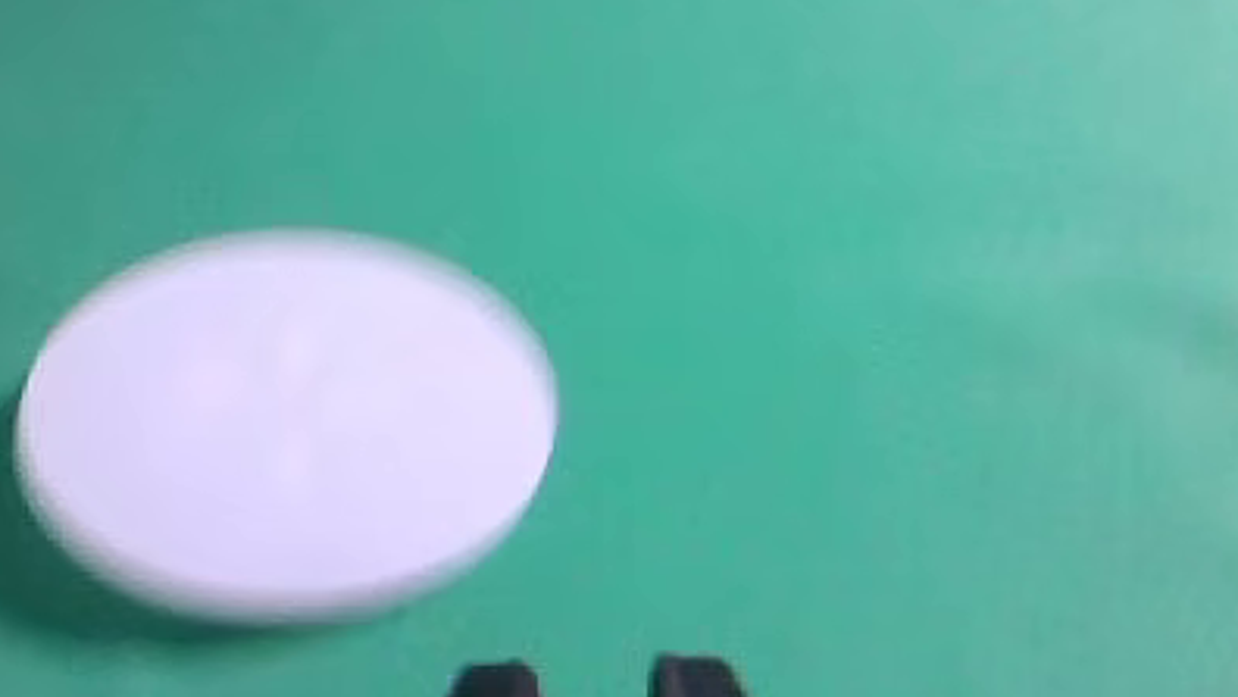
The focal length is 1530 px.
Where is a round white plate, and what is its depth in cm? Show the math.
Location: (276, 426)
Edges: (17, 426), (554, 426)
Apparent size = 554 − 17 = 537 px
Real size ≈ 11.6 cm
Depth = focal length × real size / apparent size = 1530 × 11.6 / 537 = 33.1 cm
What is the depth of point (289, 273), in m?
0.38
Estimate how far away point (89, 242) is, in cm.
41.4
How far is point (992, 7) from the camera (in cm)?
50.8
